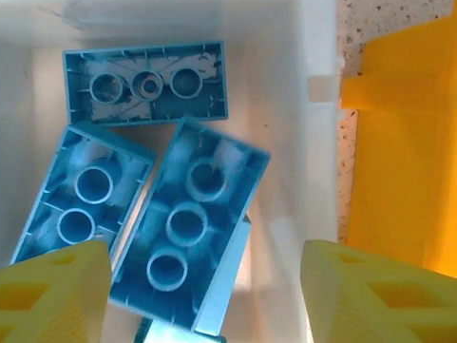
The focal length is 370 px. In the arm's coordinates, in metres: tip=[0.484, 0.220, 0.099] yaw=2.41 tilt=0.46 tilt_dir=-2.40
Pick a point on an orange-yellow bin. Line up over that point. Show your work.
Orange-yellow bin: pixel (419, 95)
Spot straight below the gripper: (201, 226)
Gap right in the picture ≈ 0.068 m
Gap up in the picture ≈ 0.041 m
Picture right, in the arm's axes = (cos(yaw), sin(yaw)) = (cos(2.41), sin(2.41)) = (-0.744, 0.668)
Picture up, in the arm's axes = (-sin(yaw), cos(yaw)) = (-0.668, -0.744)
Move = gap right * picture right + gap up * picture up = 0.068 * (-0.744, 0.668) + 0.041 * (-0.668, -0.744) = (-0.078, 0.015) m
Target = tip + move = (0.484, 0.220) + (-0.078, 0.015) = (0.406, 0.235) m
Distance to move = sqrt((-0.078)^2 + 0.015^2) = 0.079 m
Lined up already (within 0.02 m)? 0.079 >= 0.02, so no
